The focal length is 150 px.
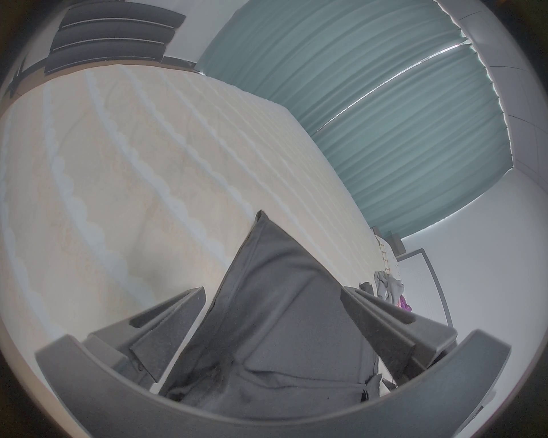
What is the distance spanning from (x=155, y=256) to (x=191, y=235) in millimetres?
41

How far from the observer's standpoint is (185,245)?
0.130m

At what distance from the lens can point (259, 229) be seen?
20.8cm

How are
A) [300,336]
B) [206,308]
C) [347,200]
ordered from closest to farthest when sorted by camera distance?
[206,308] → [300,336] → [347,200]

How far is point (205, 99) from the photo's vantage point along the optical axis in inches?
10.36

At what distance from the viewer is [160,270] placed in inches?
4.08

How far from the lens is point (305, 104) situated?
3.993ft

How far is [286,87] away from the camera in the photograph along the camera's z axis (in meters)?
1.181

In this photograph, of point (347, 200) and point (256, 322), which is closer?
point (256, 322)

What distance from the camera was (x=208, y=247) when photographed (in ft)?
0.486

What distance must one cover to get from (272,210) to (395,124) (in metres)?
1.630

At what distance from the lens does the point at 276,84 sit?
3.930 ft

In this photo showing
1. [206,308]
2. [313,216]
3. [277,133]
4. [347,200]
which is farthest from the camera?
[347,200]

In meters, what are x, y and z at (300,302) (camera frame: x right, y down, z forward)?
(0.039, 0.121, 0.196)

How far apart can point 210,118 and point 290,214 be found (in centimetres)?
25.6

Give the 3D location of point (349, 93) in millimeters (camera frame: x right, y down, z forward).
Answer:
(711, -1176, 1021)

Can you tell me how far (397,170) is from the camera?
1.221m

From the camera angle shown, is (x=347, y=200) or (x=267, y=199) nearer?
(x=267, y=199)

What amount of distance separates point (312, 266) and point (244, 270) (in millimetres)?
141

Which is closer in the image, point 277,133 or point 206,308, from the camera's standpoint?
point 206,308

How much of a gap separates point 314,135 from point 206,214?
1.534 meters

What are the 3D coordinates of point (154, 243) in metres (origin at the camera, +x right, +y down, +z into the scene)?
(-0.105, 0.022, 0.108)

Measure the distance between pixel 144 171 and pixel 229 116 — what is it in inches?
10.56
